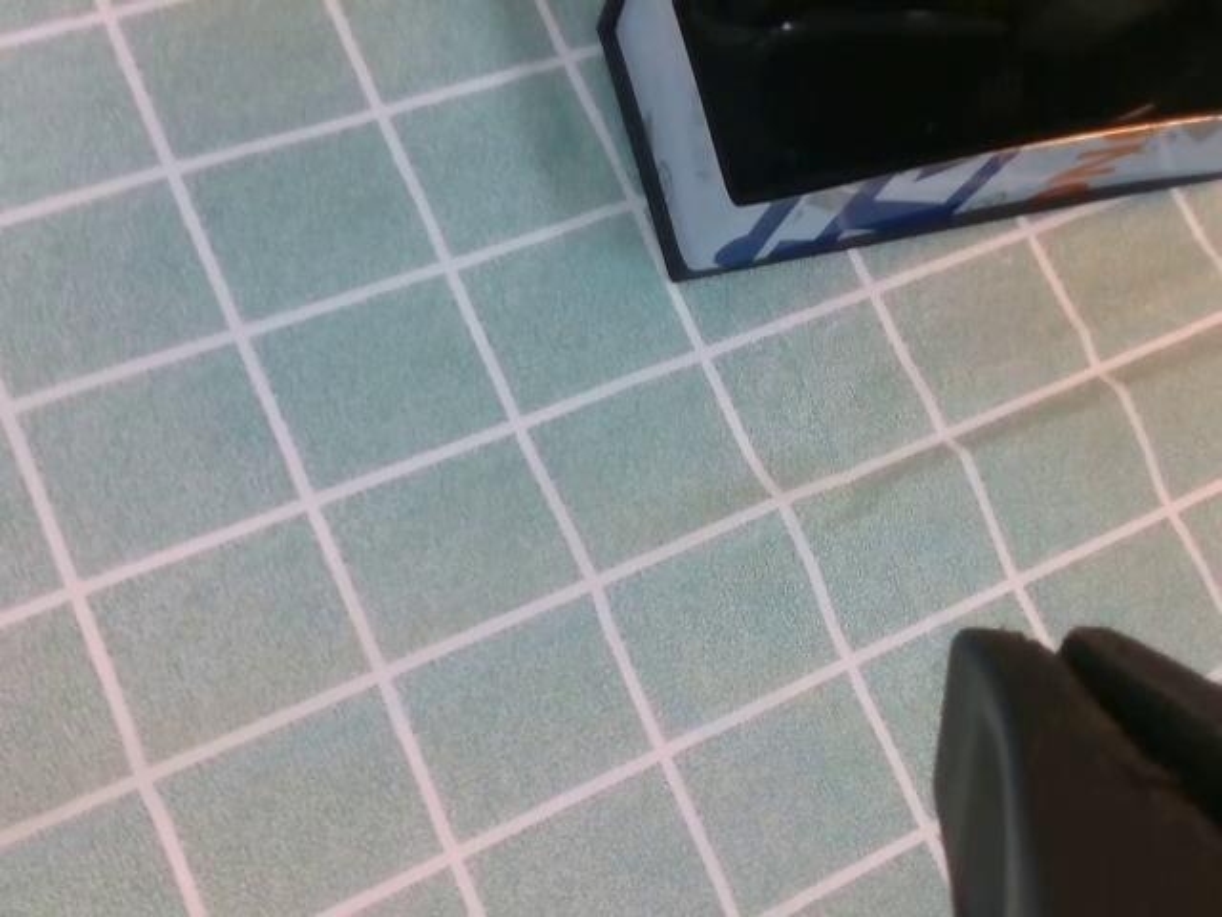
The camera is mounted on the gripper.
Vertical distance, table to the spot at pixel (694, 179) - 25 mm
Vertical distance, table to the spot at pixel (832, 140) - 36 mm
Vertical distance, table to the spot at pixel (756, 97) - 36 mm
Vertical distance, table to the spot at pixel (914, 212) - 15 mm
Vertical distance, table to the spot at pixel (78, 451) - 0 mm
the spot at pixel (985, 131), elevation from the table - 35 mm
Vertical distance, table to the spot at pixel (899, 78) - 35 mm
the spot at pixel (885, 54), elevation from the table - 36 mm
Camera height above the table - 244 mm
